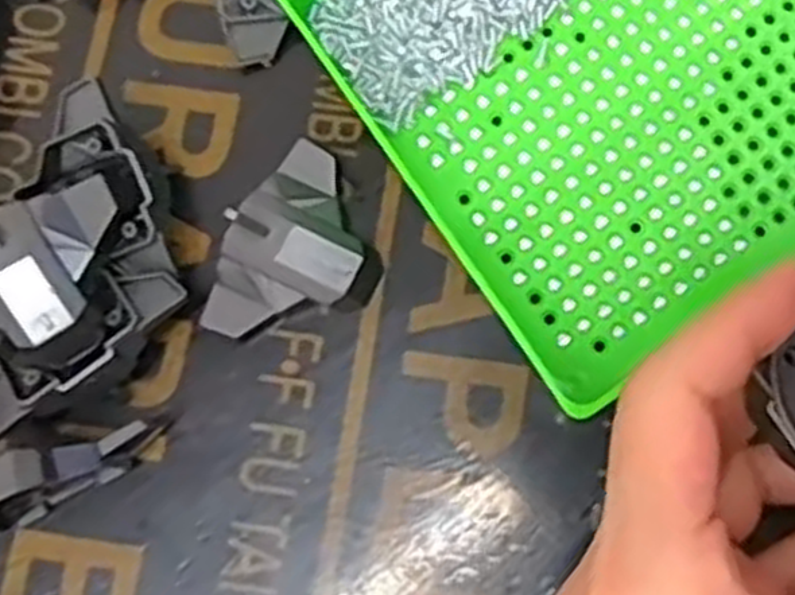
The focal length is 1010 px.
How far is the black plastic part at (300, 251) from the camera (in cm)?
28.8
